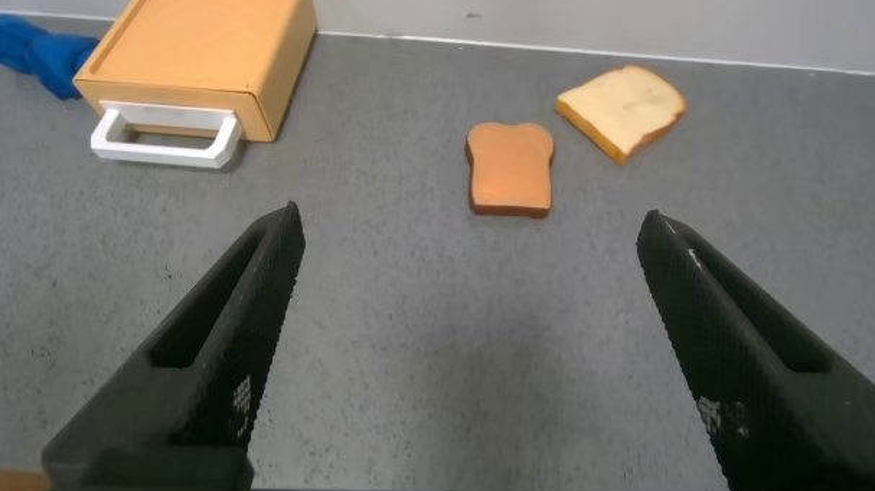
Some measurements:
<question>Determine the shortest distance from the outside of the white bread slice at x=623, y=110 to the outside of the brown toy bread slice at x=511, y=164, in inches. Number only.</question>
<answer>1.8</answer>
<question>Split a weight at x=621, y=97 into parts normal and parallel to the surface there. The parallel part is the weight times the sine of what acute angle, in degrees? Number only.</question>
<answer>0</answer>
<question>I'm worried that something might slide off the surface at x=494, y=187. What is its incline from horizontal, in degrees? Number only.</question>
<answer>2</answer>
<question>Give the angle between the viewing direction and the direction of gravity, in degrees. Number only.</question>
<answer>30</answer>
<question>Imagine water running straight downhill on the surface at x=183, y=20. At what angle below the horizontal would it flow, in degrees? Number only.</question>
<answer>0</answer>
